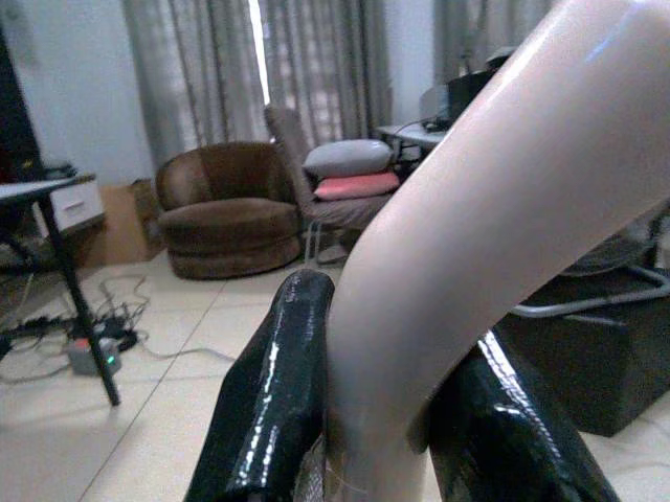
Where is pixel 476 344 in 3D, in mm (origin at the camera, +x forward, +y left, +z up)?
(66, -22, -15)

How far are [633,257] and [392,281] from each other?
1097 millimetres

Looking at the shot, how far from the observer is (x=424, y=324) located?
0.06m

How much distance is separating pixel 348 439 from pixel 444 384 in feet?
0.06

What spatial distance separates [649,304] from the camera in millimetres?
892

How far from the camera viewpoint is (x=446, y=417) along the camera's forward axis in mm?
66

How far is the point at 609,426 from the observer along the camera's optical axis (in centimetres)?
91.9

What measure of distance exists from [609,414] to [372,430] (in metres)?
1.07

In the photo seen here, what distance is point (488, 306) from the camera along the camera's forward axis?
0.06m

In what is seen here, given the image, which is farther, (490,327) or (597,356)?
(597,356)

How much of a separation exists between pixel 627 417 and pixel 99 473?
47.18 inches

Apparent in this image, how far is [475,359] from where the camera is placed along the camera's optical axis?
0.06m

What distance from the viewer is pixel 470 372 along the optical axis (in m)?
0.06

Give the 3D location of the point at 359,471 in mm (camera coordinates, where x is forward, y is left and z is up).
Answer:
(74, -4, -39)

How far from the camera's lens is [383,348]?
0.06m

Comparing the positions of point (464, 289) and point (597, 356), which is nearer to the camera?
point (464, 289)
